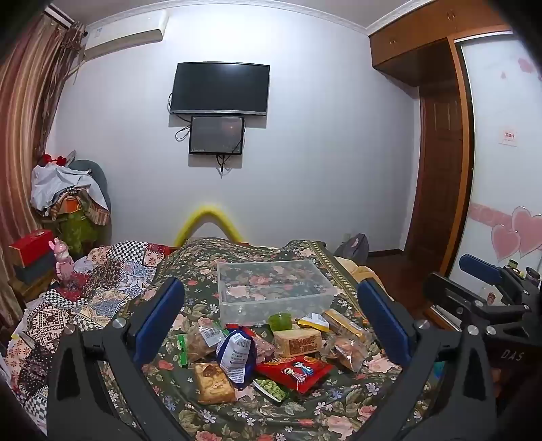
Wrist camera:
(1) From the camera, how far is the point at (160, 211), in cm?
Solution: Roughly 149.1 cm from the viewpoint.
(2) Where in the image can you see a tan wrapped cake? Write skip for anything that's not in the picture.
Solution: (297, 342)
(3) Locate the blue-and-white packet and estimate the distance from the camera (cm). Write skip for anything that's not in the picture.
Solution: (237, 353), 25.3 cm
(4) Depth estimate for the point at (176, 213), please. Measure in cm.
Solution: I'd say 152.7 cm.
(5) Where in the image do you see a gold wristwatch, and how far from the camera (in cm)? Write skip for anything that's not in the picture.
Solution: skip
(6) Does the golden-brown pastry pack at (213, 382) or the point at (194, 363) sit farther from the camera? Write skip for anything that's not in the picture.
Solution: That's the point at (194, 363).
